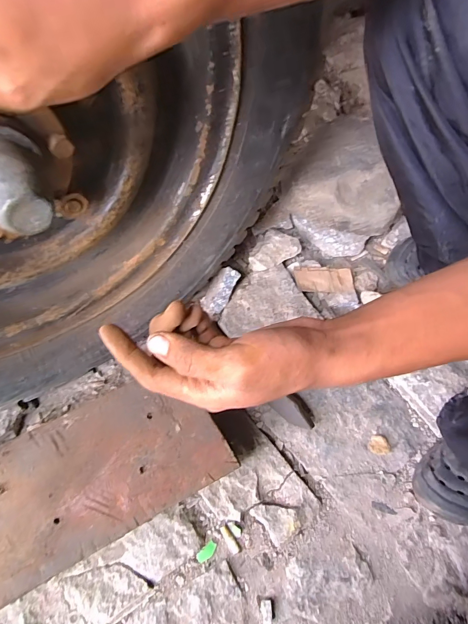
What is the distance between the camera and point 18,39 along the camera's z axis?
0.19 meters

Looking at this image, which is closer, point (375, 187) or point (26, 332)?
point (26, 332)

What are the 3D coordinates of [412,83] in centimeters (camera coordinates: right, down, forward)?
(15.9, -19.7, 33.5)

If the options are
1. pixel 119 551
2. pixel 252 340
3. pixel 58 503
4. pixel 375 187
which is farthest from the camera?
pixel 375 187

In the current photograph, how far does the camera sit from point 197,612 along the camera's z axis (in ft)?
1.32

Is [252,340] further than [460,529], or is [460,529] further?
[460,529]

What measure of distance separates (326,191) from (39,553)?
0.60m

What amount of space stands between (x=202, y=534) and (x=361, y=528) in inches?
8.29

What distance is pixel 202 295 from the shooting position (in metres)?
0.63

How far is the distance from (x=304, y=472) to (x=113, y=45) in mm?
473

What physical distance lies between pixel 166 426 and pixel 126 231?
0.25 m

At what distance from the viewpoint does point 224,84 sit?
375mm

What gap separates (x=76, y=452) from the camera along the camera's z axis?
0.42 m

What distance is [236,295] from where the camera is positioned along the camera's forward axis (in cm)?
61.2

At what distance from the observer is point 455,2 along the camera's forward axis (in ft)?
0.91

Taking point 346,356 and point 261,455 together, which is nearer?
point 346,356

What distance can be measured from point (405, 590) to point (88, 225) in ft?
1.84

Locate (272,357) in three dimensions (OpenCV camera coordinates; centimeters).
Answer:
(2.4, 2.9, 21.3)

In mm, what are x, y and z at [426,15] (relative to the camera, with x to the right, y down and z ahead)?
(145, -217, 289)

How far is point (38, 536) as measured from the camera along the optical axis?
388mm

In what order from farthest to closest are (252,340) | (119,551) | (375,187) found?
(375,187)
(119,551)
(252,340)

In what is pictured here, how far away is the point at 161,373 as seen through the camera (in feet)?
0.82

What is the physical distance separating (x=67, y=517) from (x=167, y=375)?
0.27m
